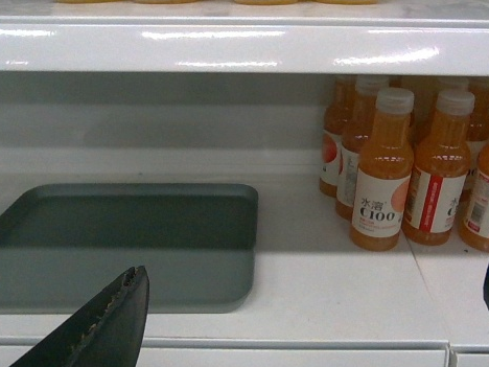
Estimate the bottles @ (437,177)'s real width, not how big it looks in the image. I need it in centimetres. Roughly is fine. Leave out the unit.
6
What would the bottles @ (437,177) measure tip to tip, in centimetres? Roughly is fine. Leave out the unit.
20
